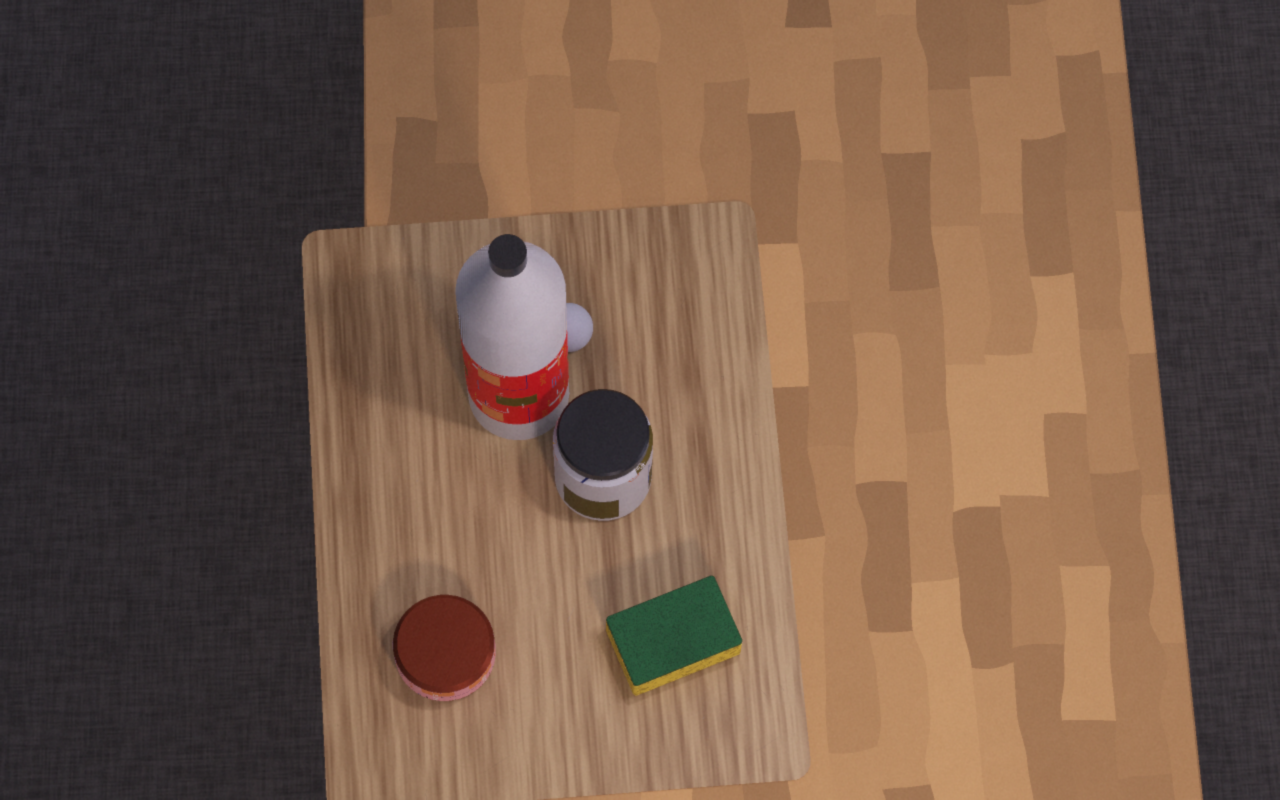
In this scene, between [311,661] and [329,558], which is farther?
[311,661]

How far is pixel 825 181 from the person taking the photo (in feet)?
8.829

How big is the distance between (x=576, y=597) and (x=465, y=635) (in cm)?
10.7

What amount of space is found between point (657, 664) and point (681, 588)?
0.226ft

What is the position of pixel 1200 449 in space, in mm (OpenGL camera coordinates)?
(660, -58, -3542)

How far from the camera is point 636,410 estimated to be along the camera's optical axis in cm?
248.9

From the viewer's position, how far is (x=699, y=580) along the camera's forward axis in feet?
8.268

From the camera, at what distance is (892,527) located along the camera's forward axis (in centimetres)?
257.8

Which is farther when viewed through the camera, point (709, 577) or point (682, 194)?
point (682, 194)

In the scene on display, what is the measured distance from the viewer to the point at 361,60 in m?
3.708

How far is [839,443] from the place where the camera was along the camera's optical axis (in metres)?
2.605

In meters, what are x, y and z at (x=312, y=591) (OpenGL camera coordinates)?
(-0.378, -0.221, -3.470)

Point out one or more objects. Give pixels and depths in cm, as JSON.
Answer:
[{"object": "sponge", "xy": [673, 635], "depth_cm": 250.3}, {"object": "bottle", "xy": [514, 337], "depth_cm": 238.0}]

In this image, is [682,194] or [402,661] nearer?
[402,661]

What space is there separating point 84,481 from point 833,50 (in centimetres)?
120.7

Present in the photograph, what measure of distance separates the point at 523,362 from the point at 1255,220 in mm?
1490

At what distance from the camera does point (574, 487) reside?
2.511 meters

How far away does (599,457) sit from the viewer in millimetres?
2475
